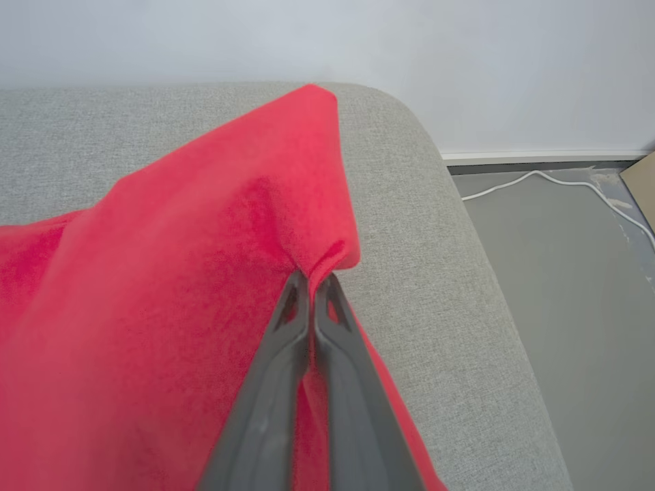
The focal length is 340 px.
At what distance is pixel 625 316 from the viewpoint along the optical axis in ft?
2.098

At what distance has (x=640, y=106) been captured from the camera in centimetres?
59.3

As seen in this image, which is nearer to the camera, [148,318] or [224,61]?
[148,318]

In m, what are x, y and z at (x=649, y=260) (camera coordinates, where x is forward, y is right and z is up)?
(0.697, 0.687, -0.031)

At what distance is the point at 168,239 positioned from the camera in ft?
0.540

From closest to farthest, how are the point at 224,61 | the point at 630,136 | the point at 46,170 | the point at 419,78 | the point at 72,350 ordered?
the point at 72,350 → the point at 46,170 → the point at 224,61 → the point at 419,78 → the point at 630,136

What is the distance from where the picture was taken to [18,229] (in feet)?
0.572

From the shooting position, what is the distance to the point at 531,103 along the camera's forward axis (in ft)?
1.767

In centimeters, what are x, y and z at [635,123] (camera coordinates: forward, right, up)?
(63.9, 60.6, 24.0)

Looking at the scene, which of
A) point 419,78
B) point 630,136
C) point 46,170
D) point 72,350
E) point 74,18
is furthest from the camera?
point 630,136

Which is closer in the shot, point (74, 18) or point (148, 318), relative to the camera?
point (148, 318)

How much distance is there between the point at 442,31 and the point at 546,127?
0.338m

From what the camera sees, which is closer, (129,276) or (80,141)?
(129,276)

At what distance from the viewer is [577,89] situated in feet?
1.732

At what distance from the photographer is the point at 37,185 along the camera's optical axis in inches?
8.24

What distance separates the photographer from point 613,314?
25.14 inches

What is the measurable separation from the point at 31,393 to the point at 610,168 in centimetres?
106.3

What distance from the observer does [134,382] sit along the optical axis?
149 mm

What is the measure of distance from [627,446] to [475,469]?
22.86 inches

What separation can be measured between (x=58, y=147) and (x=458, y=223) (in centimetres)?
30.9

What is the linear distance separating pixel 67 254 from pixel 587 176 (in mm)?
963

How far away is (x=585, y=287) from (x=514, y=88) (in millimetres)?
418

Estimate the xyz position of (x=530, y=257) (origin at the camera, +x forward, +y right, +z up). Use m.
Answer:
(0.665, 0.403, -0.024)
